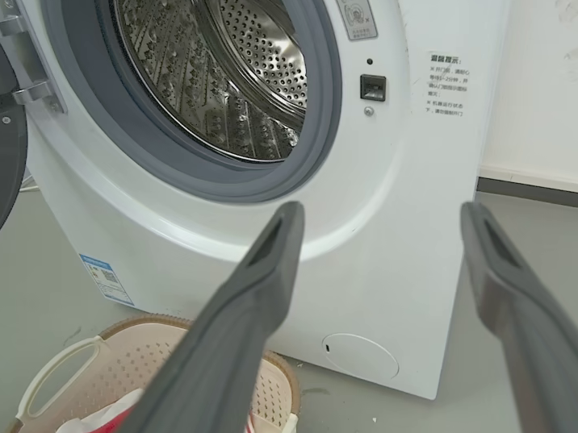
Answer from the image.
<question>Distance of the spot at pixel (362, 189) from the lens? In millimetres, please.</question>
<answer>404 millimetres.</answer>
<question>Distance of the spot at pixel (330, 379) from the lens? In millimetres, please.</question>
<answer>651 millimetres.</answer>
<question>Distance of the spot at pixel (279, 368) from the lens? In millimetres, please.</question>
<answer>509 millimetres.</answer>
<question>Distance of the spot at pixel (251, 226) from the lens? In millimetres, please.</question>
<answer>525 millimetres.</answer>
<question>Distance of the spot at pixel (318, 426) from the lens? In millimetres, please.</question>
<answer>598 millimetres.</answer>
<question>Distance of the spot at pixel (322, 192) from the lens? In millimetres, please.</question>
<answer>435 millimetres.</answer>
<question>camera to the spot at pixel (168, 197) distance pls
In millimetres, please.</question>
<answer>Roughly 567 millimetres.</answer>
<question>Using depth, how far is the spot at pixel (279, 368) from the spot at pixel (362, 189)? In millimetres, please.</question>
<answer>Around 254 millimetres, point to point.</answer>
